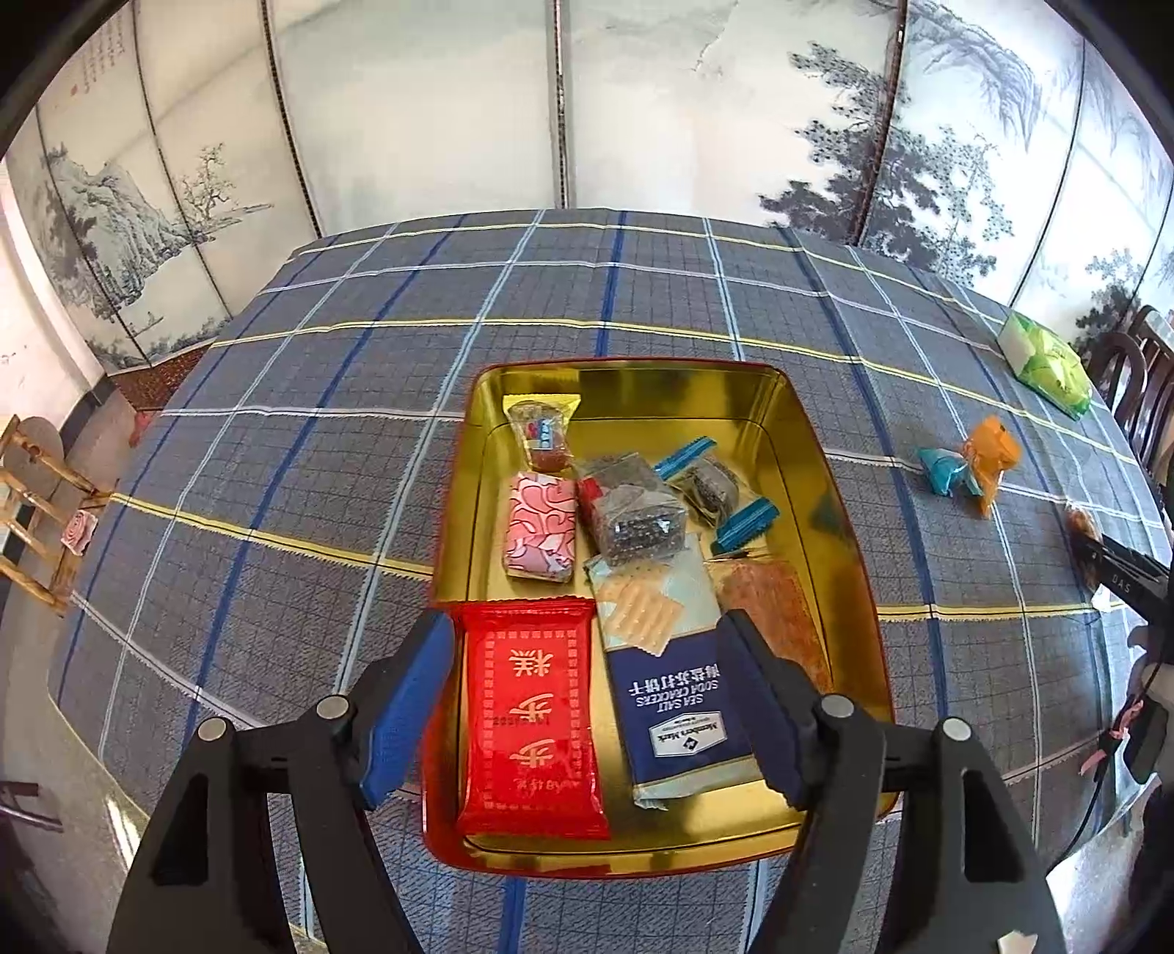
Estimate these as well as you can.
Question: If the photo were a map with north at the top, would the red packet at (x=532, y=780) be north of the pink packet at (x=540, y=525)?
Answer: no

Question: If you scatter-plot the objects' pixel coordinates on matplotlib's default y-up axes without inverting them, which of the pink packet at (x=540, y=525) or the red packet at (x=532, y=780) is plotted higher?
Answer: the red packet

